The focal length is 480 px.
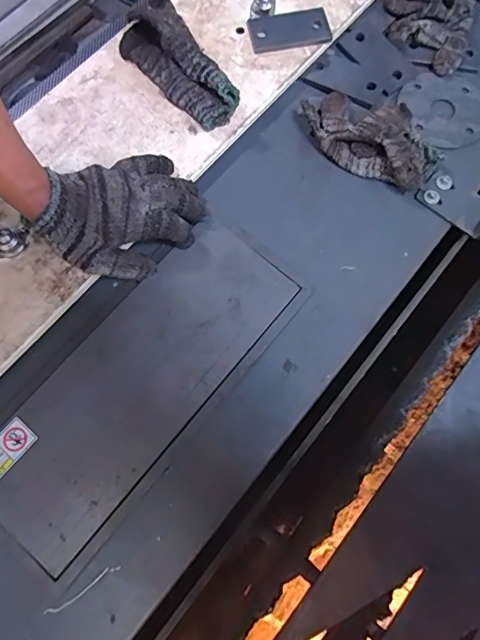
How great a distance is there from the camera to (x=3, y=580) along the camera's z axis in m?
0.442

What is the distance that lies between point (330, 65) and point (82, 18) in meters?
1.403

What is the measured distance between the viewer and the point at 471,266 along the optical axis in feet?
2.628

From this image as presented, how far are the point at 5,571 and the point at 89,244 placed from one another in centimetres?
30.7

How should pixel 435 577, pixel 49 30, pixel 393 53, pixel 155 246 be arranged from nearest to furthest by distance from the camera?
pixel 435 577 < pixel 155 246 < pixel 393 53 < pixel 49 30

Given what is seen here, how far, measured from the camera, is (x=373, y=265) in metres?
0.532

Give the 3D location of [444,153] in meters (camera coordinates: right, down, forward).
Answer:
(0.241, -0.199, 0.562)

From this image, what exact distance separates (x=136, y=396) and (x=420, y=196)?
0.385m

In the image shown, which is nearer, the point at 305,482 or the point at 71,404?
the point at 71,404

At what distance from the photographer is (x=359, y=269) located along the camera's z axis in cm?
53.1

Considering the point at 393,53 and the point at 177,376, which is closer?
the point at 177,376

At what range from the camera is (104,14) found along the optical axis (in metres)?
1.645

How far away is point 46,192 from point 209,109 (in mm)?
213

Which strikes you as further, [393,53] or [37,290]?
[393,53]

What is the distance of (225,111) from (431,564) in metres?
0.492

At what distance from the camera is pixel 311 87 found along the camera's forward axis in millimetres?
580

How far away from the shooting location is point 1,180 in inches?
15.13

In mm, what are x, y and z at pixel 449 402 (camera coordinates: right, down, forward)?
(199, 77, 480)

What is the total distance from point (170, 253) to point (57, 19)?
153.3 centimetres

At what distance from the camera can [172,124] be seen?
0.541 metres

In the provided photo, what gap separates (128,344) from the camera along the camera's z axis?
1.617 ft

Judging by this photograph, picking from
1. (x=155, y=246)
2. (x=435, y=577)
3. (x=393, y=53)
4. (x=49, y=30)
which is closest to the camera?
(x=435, y=577)

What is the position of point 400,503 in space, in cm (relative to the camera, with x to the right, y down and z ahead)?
(14.4, 16.3, 45.9)
